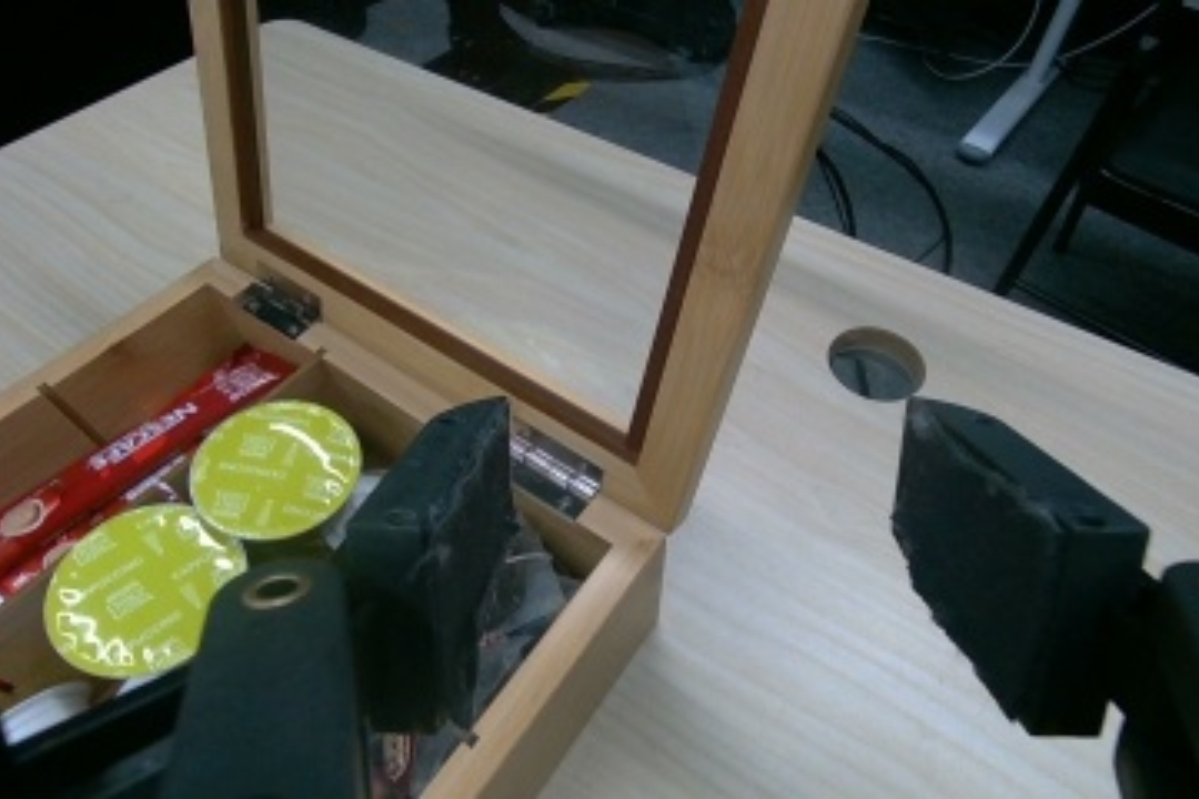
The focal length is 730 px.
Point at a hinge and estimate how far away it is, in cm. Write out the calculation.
Position in the image: (557, 474)
Endpoints: (537, 494), (564, 448)
Apparent size = sqrt((564 - 537)**2 + (494 - 448)**2) = 53 px
Physical size ~ 1.8 cm
Depth = focal length * physical size / apparent size = 730 * 1.8 / 53 = 24.8 cm
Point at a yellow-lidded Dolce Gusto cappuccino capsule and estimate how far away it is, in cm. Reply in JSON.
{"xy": [144, 570], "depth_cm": 22.2}
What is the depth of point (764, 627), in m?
0.289
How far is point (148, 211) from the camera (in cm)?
43.5
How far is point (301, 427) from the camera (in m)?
0.253
